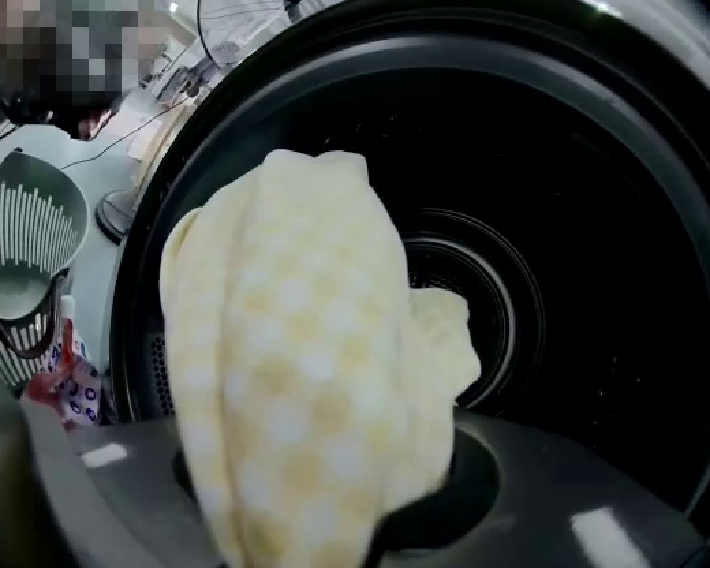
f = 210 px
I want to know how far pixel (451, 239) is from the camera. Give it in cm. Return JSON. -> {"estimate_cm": 45.5}
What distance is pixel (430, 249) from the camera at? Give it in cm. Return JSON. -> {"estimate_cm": 47.3}
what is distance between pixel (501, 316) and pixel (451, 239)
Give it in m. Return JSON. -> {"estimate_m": 0.207}
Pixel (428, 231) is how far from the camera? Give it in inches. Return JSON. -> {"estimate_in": 18.3}
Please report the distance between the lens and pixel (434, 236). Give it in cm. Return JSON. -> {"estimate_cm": 46.5}
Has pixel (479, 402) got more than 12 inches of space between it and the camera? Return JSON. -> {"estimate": true}
